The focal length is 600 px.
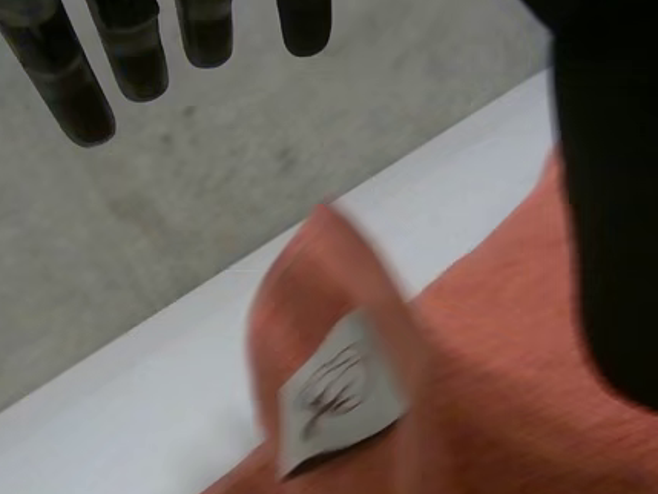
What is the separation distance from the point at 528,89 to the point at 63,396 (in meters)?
0.669

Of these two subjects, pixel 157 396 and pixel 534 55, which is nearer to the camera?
pixel 157 396

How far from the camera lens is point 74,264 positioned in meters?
0.597

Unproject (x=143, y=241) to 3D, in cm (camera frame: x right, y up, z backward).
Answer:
(-19.4, 0.5, -62.9)

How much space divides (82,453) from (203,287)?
28.8cm

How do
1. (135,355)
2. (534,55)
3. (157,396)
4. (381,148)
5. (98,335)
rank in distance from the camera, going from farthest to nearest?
(534,55), (381,148), (98,335), (135,355), (157,396)

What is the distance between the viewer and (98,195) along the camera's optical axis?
0.609 m

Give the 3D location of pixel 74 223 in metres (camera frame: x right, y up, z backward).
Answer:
(-0.253, 0.023, -0.598)

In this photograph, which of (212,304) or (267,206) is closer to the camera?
(212,304)

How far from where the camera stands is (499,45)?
0.857m

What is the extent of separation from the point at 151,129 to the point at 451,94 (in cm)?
40.3

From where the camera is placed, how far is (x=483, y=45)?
0.844m

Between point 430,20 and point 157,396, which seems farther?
point 430,20

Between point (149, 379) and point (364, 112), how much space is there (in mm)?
450

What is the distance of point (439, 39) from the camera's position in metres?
0.809

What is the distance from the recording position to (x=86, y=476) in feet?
1.075

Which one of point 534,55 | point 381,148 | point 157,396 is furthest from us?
point 534,55

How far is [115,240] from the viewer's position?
616 millimetres

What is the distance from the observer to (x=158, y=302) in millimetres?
634

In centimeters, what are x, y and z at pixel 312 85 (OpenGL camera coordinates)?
(-2.0, 19.0, -72.1)

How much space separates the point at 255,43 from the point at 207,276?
26.7 cm

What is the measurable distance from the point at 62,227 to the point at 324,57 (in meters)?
0.357

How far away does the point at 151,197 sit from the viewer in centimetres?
63.3
